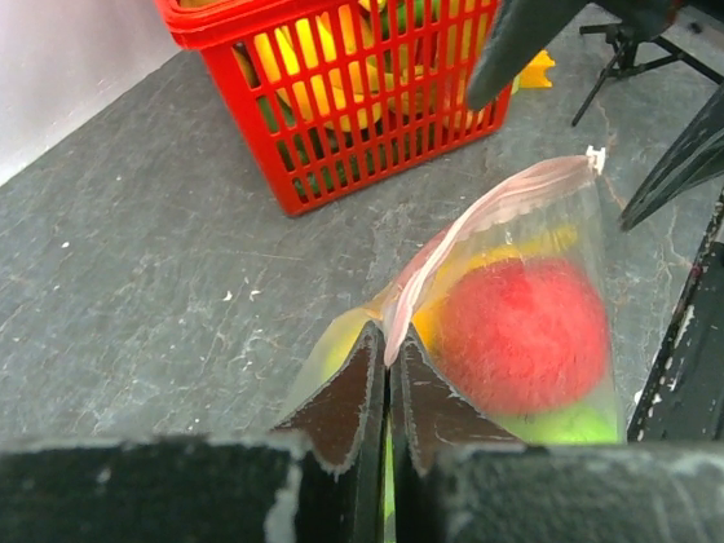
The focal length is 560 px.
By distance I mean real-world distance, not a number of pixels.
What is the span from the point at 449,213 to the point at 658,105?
280mm

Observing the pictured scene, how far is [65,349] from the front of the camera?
0.515 metres

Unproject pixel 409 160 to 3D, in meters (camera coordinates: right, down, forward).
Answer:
(0.049, -0.113, 0.569)

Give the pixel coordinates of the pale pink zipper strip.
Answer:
(493,206)

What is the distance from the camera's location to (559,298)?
24.4 centimetres

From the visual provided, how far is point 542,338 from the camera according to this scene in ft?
0.770

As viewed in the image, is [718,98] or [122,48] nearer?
[718,98]

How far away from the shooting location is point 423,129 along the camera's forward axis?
54.0cm

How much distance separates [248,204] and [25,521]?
0.571m

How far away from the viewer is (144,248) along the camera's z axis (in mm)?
574

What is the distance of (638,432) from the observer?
396 millimetres

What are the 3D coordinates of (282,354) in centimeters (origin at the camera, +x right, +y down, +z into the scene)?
(-6.6, 7.0, 47.9)

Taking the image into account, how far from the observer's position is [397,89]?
48.5 cm

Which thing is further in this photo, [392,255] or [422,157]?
[422,157]

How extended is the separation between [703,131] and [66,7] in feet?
2.394

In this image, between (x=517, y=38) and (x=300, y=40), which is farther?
(x=300, y=40)

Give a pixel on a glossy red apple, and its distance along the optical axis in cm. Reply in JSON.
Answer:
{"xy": [521, 335], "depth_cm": 23.2}

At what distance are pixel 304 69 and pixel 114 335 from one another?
291 mm

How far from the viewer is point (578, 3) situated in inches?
9.48
